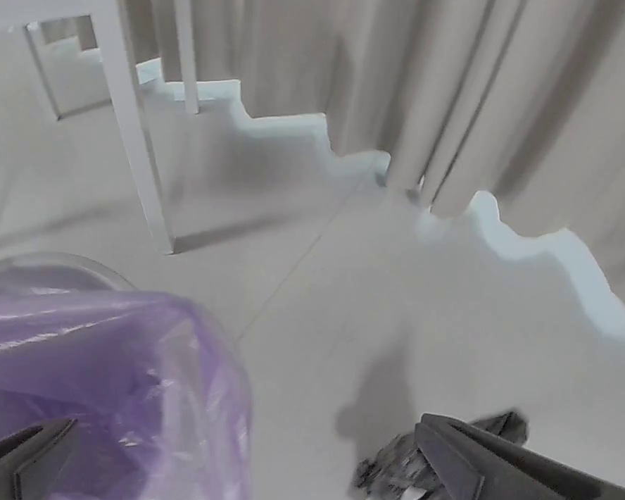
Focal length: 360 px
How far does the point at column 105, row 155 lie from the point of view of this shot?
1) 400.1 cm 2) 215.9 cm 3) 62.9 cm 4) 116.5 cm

3

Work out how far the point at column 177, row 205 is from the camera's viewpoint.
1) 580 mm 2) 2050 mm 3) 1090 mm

1

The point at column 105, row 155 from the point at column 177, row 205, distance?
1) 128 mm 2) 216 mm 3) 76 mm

2

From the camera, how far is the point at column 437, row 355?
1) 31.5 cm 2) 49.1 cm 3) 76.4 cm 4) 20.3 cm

2

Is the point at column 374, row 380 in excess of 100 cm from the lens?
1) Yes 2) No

2

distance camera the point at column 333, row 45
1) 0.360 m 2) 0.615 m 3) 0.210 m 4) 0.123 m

2

